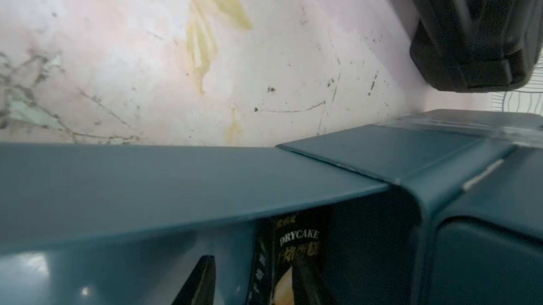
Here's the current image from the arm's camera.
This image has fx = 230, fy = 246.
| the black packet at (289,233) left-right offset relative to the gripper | 19 millimeters to the right |
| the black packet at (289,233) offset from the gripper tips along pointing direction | 21 millimeters |
